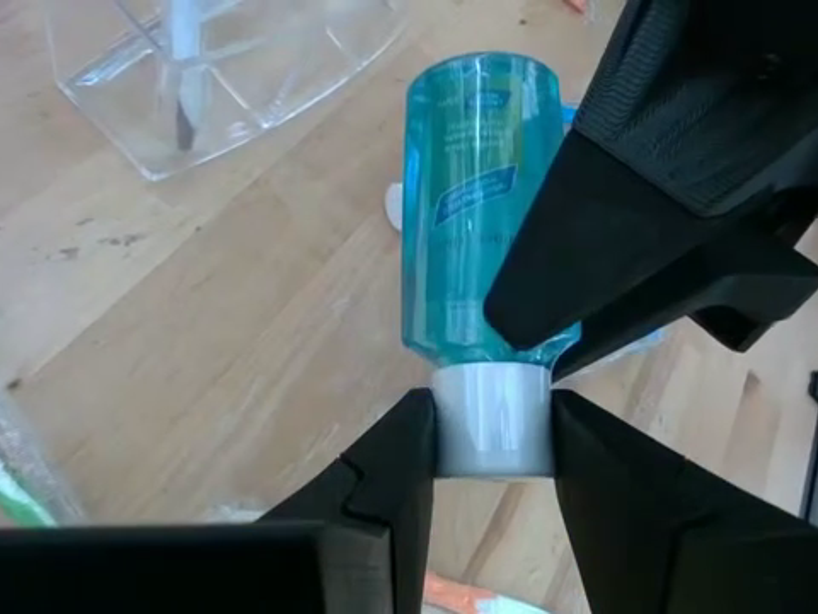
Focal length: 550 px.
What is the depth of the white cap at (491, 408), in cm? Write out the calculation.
Physical size ≈ 1.9 cm
Edges: (490, 364), (494, 477)
Size in pixels = √((494 - 490)² + (477 - 364)²) = 113 px
Depth = focal length · physical size / size in pixels = 550 · 1.9 / 113 = 9.2 cm
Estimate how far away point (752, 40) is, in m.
0.087
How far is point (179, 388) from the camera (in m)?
0.207
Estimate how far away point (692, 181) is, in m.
0.087
